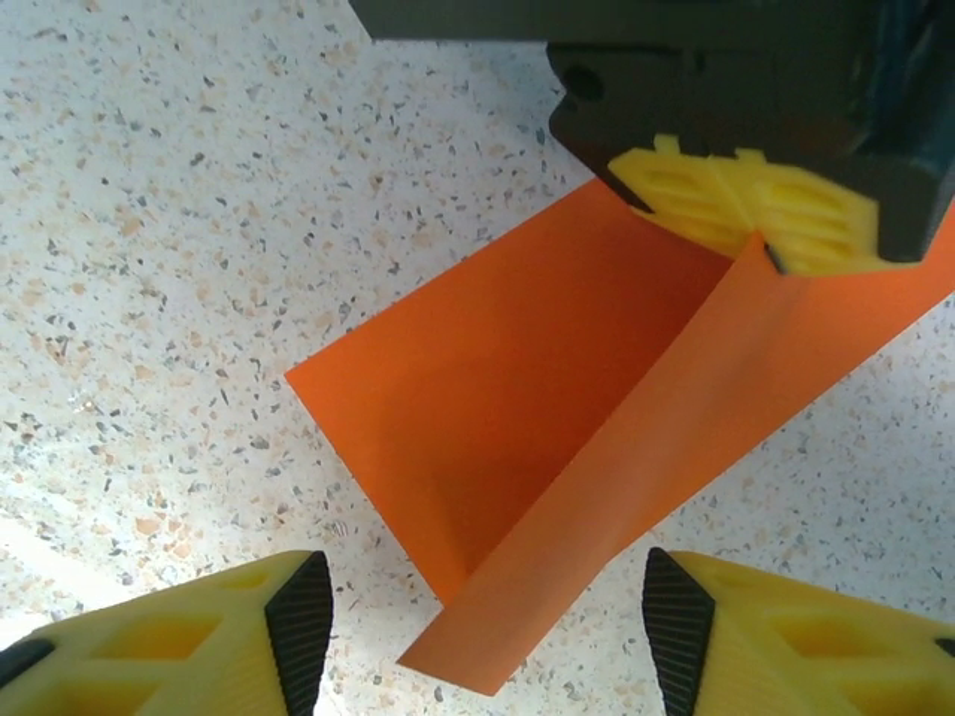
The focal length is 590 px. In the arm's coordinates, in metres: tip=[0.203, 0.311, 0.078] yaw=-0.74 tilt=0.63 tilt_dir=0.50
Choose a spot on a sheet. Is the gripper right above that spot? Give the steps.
Sheet: pixel (569, 403)
Where the gripper would land: (430, 524)
Offset right in the image ≈ 0.039 m
Offset up in the image ≈ 0.033 m
Image right, in the arm's axes = (cos(yaw), sin(yaw)) = (cos(-0.74), sin(-0.74)) = (0.738, -0.674)
Image up, in the arm's axes = (-sin(yaw), cos(yaw)) = (0.674, 0.738)
Move = offset right × image right + offset up × image up = 0.039 × (0.738, -0.674) + 0.033 × (0.674, 0.738) = (0.051, -0.002) m
New position = tip + move = (0.203, 0.311) + (0.051, -0.002) = (0.254, 0.309) m
Distance to move = √(0.051² + (-0.002)²) = 0.051 m
Lined up (within 0.02 m)? 0.051 ≥ 0.02, so no
